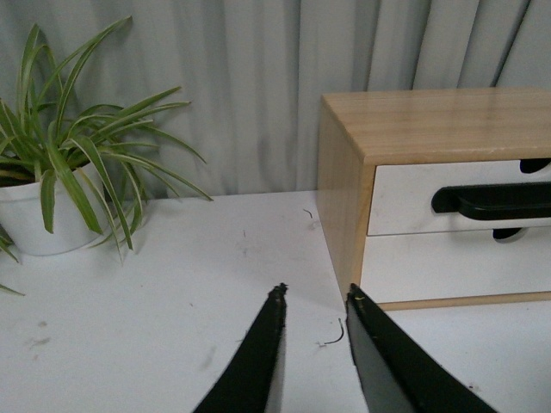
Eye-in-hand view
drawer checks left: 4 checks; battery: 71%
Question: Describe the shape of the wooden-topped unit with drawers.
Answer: It is a rectangular box.

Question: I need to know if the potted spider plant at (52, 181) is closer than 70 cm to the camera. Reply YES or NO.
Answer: YES.

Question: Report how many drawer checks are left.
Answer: There are 4 drawer checks left.

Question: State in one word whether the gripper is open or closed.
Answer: Open

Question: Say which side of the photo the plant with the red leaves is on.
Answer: Left, but its leaves are green.

